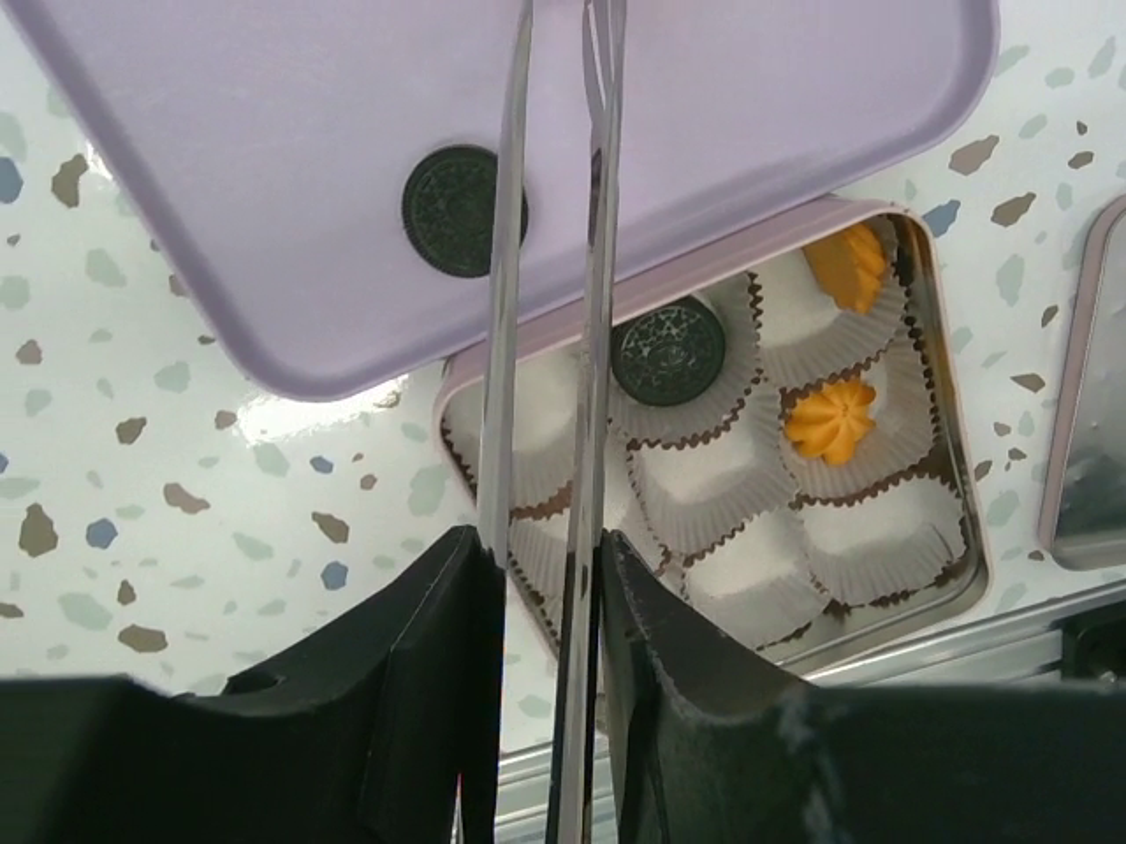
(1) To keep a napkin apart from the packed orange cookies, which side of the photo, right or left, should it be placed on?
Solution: left
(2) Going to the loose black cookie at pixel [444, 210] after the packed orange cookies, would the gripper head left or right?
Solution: left
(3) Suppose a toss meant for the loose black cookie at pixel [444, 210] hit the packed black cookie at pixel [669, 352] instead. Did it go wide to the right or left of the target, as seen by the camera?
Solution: right
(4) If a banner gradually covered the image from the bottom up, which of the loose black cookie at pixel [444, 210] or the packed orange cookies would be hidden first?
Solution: the packed orange cookies
